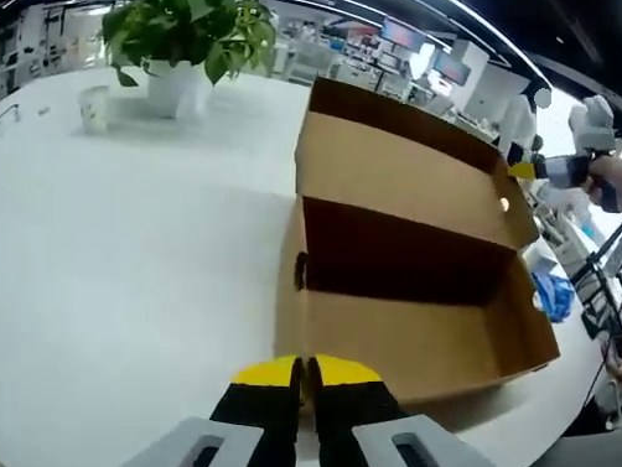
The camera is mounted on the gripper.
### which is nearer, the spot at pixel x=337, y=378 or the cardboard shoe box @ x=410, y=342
the spot at pixel x=337, y=378

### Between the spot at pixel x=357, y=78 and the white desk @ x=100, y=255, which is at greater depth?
the spot at pixel x=357, y=78

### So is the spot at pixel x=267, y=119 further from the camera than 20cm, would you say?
yes

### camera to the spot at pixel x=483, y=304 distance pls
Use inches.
approximately 10.3in

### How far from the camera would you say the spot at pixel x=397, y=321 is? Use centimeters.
approximately 22.3cm

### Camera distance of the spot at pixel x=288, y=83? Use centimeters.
approximately 90.5cm

